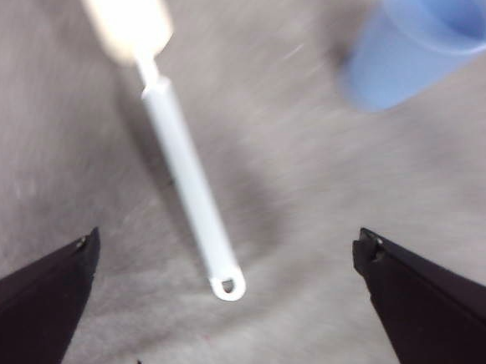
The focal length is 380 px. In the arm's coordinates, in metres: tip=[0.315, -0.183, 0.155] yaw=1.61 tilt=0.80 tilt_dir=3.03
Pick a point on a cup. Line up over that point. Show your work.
Cup: at (415, 37)
Spot straight below the gripper: (198, 290)
Offset right in the picture ~ 0.131 m
Offset up in the picture ~ 0.149 m
Picture right, in the arm's axes = (cos(yaw), sin(yaw)) = (cos(1.61), sin(1.61)) = (-0.039, 0.999)
Picture up, in the arm's axes = (-sin(yaw), cos(yaw)) = (-0.999, -0.039)
Move = offset right * picture right + offset up * picture up = 0.131 * (-0.039, 0.999) + 0.149 * (-0.999, -0.039) = (-0.154, 0.125) m
Goal = tip + move = (0.315, -0.183) + (-0.154, 0.125) = (0.161, -0.058) m
Distance to move = sqrt((-0.154)**2 + 0.125**2) = 0.198 m
Lined up to begin with (within 0.02 m)? 0.198 >= 0.02, so no
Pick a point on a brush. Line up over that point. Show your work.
Brush: at (186, 165)
Spot straight below the gripper: (198, 290)
Offset right in the picture ~ -0.012 m
Offset up in the picture ~ 0.088 m
Picture right, in the arm's axes = (cos(yaw), sin(yaw)) = (cos(1.61), sin(1.61)) = (-0.039, 0.999)
Picture up, in the arm's axes = (-sin(yaw), cos(yaw)) = (-0.999, -0.039)
Move = offset right * picture right + offset up * picture up = -0.012 * (-0.039, 0.999) + 0.088 * (-0.999, -0.039) = (-0.087, -0.015) m
Goal = tip + move = (0.315, -0.183) + (-0.087, -0.015) = (0.228, -0.198) m
Distance to move = sqrt((-0.087)**2 + (-0.015)**2) = 0.088 m
Lined up to begin with (within 0.02 m)? 0.088 >= 0.02, so no
